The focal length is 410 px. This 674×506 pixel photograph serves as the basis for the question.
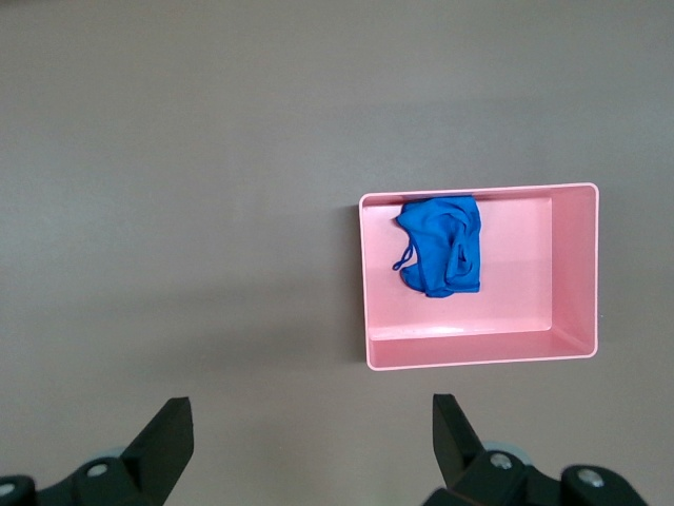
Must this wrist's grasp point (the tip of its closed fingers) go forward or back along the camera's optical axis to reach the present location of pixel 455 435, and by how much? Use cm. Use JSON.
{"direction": "back", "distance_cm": 4.4}

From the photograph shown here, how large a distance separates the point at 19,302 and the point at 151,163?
1.028 feet

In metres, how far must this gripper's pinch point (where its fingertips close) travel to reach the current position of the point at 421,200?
0.49

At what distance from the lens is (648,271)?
0.66 m

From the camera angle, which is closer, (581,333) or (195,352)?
(581,333)

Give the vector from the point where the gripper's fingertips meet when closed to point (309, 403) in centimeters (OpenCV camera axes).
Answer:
(-4.0, 18.7, 51.1)

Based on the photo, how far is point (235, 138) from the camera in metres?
0.63

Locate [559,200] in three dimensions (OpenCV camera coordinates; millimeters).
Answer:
(340, -83, 625)

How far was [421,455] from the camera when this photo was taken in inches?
27.02

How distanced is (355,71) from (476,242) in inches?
12.63

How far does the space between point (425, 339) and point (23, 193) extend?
2.231ft

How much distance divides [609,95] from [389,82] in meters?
0.34

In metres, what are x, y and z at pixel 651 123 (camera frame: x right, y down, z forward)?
(0.490, -0.206, 0.635)

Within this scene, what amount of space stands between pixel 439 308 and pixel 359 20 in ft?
1.52

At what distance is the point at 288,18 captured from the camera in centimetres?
61.3

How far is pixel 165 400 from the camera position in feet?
2.20

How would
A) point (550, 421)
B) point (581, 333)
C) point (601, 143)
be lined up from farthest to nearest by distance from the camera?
point (550, 421) > point (601, 143) > point (581, 333)

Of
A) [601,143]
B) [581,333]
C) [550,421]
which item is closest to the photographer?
[581,333]

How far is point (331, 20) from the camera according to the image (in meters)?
0.61

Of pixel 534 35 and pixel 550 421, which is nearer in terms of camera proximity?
pixel 534 35

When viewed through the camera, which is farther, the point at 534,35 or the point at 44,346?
the point at 44,346

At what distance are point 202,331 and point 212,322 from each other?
22 mm

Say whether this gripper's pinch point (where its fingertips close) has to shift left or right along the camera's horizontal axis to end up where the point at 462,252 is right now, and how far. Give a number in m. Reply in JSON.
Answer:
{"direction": "right", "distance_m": 0.194}

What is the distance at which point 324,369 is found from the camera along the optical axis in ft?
2.20

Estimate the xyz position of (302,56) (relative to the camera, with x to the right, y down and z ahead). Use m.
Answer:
(-0.056, -0.303, 0.619)

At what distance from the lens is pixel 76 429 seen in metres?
0.68

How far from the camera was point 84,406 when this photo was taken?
67.2cm
